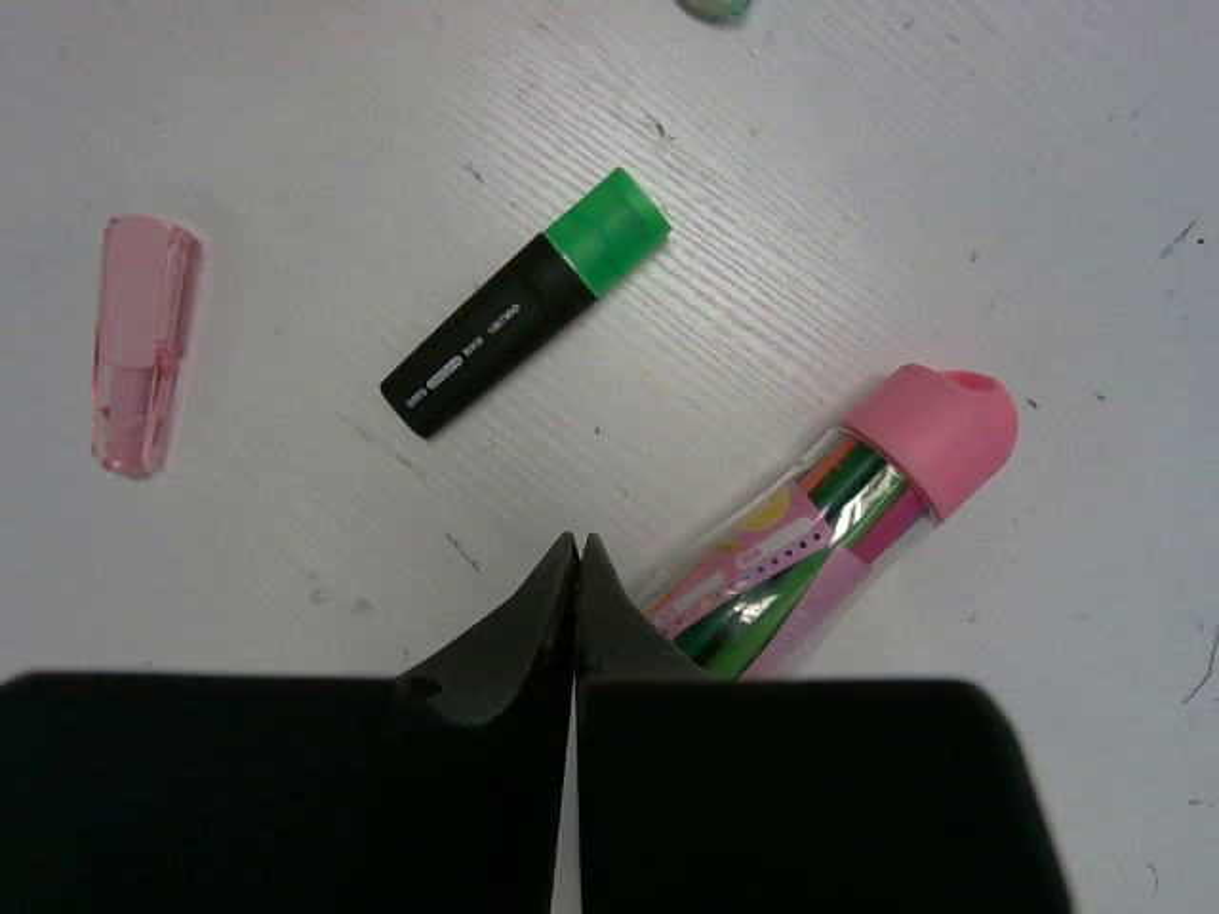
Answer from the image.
> Sanity check: how long is the pink translucent highlighter at (149, 256) really? Roughly is fine. Spell it out.
Three inches.
